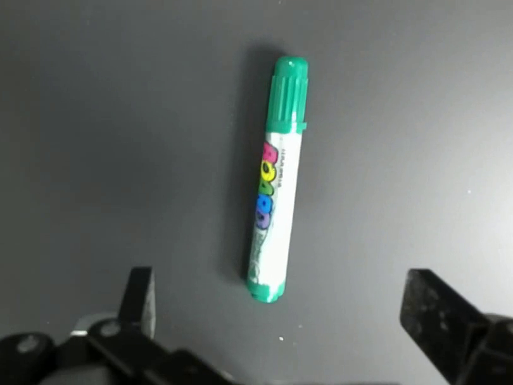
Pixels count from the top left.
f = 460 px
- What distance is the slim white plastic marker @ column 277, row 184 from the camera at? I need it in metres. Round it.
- About 0.22 metres.
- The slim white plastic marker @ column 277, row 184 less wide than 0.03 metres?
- yes
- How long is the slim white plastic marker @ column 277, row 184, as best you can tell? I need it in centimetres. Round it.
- I'd guess 12 centimetres.
